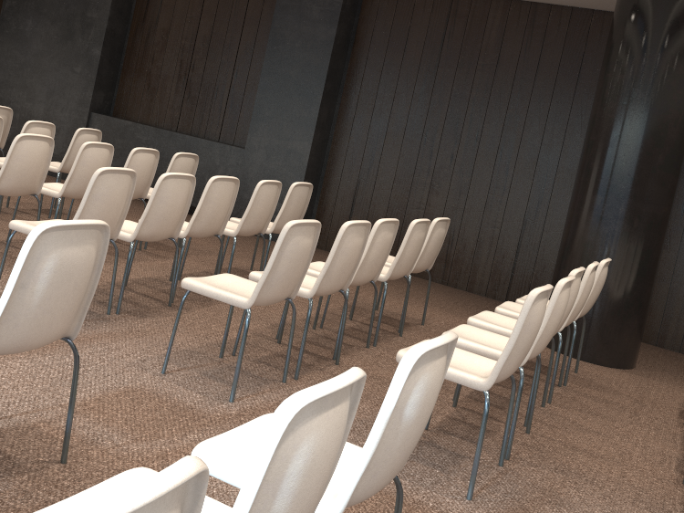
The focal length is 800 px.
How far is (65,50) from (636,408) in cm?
828

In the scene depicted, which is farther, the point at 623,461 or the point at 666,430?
the point at 666,430

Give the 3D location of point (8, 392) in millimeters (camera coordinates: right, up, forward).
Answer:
(-1383, -561, 3368)

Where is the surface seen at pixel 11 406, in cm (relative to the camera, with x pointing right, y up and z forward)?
(-132, -59, 325)

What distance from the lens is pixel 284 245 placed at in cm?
383

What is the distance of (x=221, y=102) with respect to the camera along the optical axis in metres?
9.82

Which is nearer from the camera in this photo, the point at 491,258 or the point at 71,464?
the point at 71,464

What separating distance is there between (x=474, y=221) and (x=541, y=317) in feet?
17.1

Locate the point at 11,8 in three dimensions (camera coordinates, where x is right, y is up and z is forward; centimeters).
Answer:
(-457, 341, 1065)

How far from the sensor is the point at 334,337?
216 inches

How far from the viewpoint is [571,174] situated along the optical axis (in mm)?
8185

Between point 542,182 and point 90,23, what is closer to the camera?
point 542,182

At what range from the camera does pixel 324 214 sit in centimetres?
932

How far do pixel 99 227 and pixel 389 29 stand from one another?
270 inches

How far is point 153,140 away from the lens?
982cm

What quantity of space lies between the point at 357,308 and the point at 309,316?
220 cm

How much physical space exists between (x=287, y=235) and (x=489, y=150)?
16.8ft

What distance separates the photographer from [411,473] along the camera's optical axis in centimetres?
353

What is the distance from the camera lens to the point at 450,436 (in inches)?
161

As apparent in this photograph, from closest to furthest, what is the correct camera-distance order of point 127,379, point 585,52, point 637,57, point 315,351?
point 127,379 < point 315,351 < point 637,57 < point 585,52

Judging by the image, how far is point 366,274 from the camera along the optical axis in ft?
16.5

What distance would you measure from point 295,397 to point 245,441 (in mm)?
942

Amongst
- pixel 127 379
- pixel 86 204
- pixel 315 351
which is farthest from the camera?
pixel 315 351
